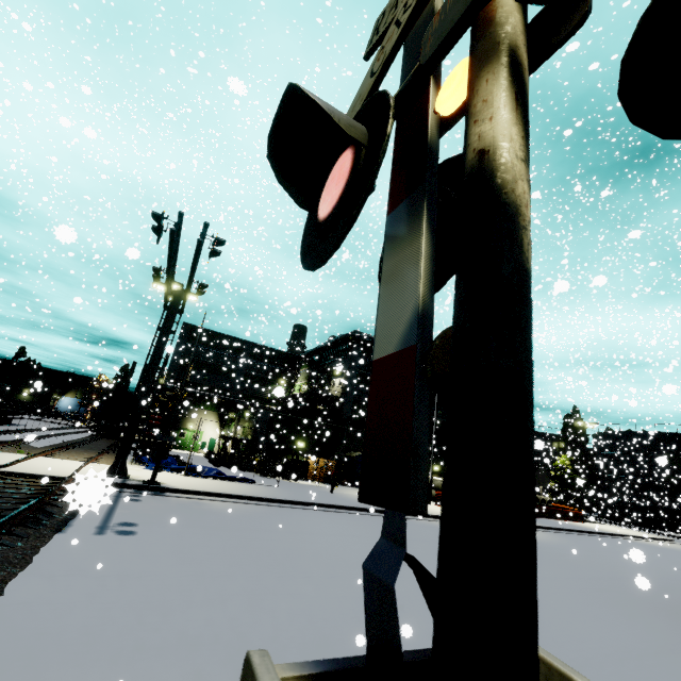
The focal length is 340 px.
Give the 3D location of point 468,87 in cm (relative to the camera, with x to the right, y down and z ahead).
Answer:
(41, -81, 109)

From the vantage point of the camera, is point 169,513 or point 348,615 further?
point 169,513

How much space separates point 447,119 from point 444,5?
374mm

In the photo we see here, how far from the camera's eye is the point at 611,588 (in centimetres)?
1095

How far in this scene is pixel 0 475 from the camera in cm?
1123

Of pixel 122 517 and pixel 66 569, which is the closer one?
pixel 66 569

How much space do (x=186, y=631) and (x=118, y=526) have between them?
5438mm

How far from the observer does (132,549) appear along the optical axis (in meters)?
7.32

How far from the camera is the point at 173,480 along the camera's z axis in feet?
52.2

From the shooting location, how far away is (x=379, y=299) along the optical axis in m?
1.31

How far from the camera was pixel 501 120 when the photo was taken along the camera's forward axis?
0.93 metres

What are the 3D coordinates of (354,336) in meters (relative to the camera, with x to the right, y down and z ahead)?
(1.45, -0.37, 34.28)

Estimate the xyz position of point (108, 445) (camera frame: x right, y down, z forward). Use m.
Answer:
(-19.35, 8.72, 28.34)

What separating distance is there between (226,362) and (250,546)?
3817 centimetres

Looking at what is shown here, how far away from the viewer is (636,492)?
4531 cm

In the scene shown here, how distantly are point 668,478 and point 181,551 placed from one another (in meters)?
58.9

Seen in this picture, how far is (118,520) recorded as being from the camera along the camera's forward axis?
9180mm

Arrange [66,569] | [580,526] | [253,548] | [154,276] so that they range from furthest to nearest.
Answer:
1. [580,526]
2. [154,276]
3. [253,548]
4. [66,569]

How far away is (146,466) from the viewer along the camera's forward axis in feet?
65.7

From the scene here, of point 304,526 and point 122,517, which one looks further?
point 304,526

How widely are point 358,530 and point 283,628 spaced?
28.5 feet

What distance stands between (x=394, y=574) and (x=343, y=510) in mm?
18049

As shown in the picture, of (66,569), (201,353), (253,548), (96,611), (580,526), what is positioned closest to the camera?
(96,611)
